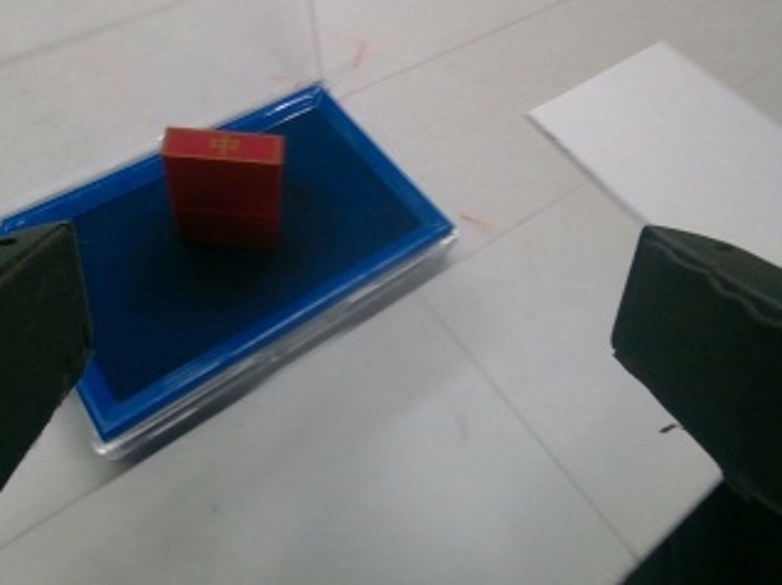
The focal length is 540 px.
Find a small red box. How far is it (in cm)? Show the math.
Location: (222, 165)
Endpoints: (167, 184), (277, 192)
Apparent size = sqrt((277 - 167)**2 + (192 - 184)**2) = 110 px
True size ~ 3.2 cm
Depth = focal length * true size / apparent size = 540 * 3.2 / 110 = 15.7 cm
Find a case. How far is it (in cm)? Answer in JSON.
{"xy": [38, 84], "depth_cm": 22.4}
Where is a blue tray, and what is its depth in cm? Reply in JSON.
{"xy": [205, 310], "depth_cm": 16.8}
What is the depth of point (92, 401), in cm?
15.1
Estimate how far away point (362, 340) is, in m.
0.184
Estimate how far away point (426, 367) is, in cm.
18.1
